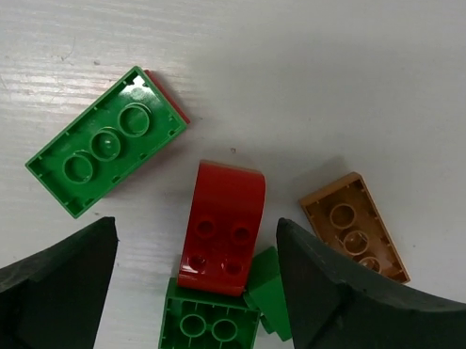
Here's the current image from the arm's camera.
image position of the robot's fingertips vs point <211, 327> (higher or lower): Higher
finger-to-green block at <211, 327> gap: 6.5 centimetres
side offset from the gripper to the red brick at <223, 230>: Right by 1.2 centimetres
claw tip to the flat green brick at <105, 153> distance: 5.0 centimetres
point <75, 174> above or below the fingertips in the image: Above
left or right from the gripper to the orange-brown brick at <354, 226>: Right
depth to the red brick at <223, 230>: 16.6 centimetres
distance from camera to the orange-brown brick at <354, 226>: 18.5 centimetres
